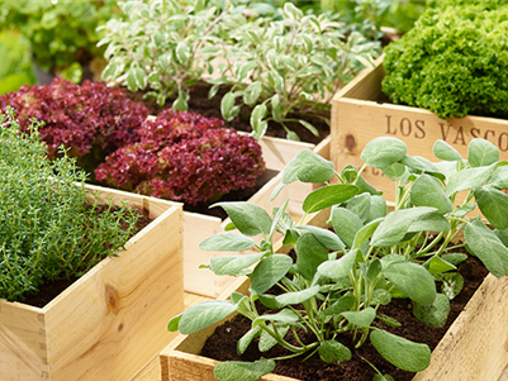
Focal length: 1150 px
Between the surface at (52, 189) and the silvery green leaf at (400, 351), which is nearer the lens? The silvery green leaf at (400, 351).
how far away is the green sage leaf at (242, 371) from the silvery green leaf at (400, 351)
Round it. 17cm.
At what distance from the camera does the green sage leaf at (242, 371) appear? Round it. 123cm.
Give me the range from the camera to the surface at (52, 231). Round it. 137cm.
